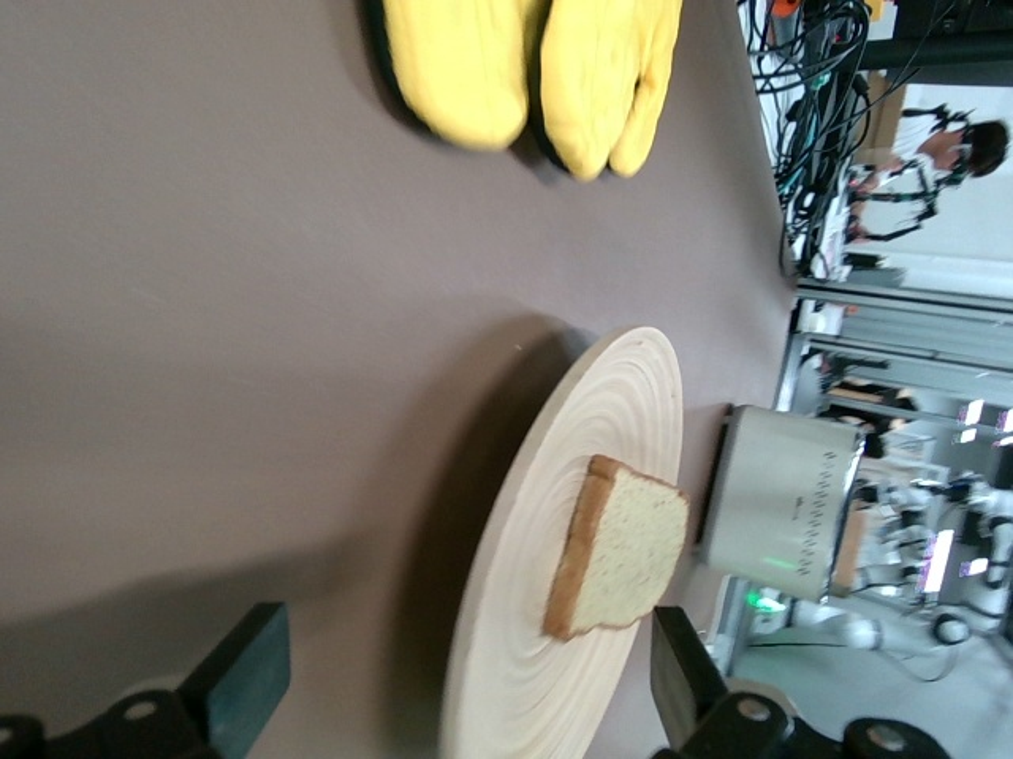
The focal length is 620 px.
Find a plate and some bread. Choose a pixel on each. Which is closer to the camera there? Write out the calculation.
Plate: at (529, 694), depth: about 34.7 cm
Bread: at (627, 525), depth: about 38.7 cm
Comparison: 34.7 < 38.7
Closer to the camera: plate
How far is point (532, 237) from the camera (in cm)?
29.6
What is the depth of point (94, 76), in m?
0.125
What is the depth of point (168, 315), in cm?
14.9
